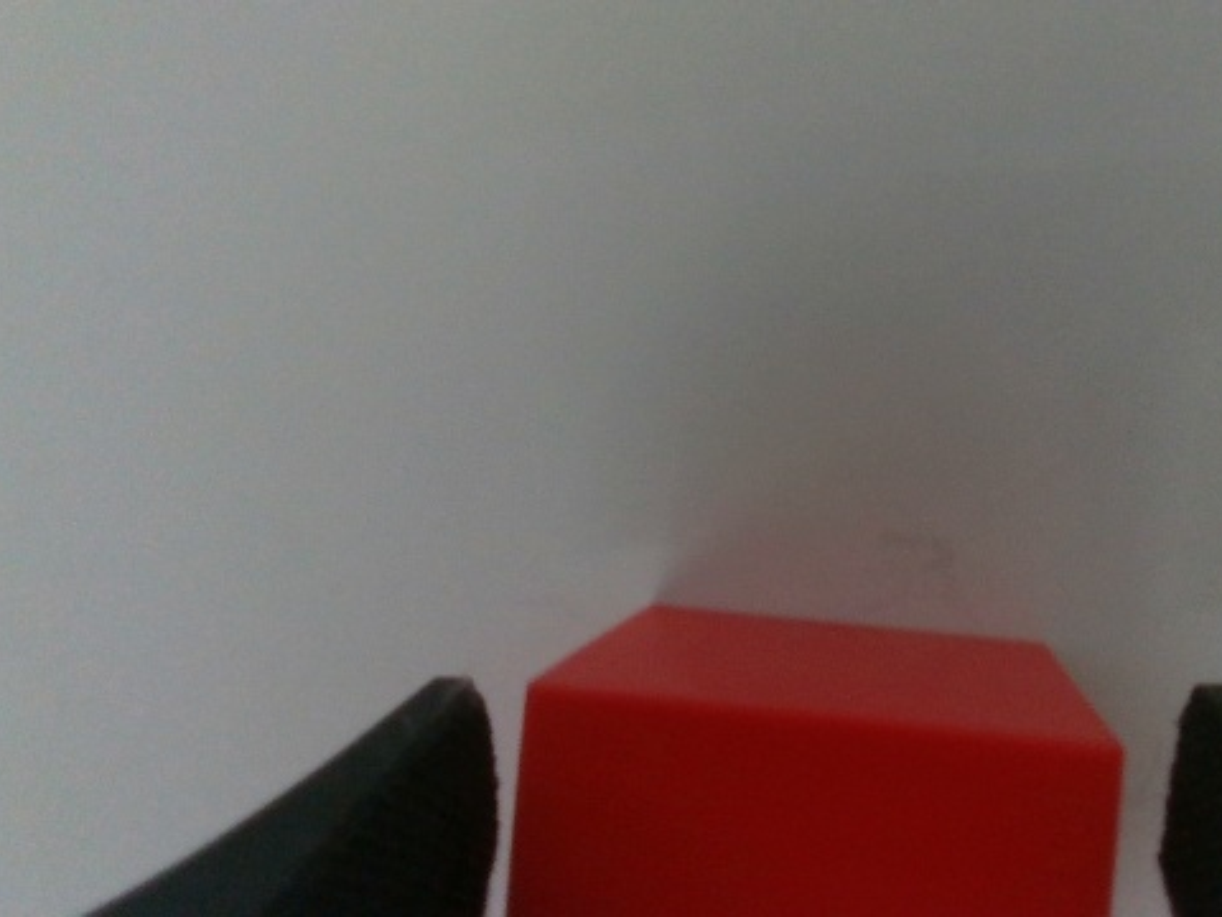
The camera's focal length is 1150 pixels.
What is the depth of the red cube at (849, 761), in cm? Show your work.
Actual size: about 5.2 cm
Edge pixels: (523, 761), (1121, 761)
Size in pixels = 1121 - 523 = 598 px
Distance = focal length * actual size / size in pixels = 1150 * 5.2 / 598 = 10.0 cm
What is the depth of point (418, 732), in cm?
10.2
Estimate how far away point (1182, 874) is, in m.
0.114
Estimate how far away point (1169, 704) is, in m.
0.145
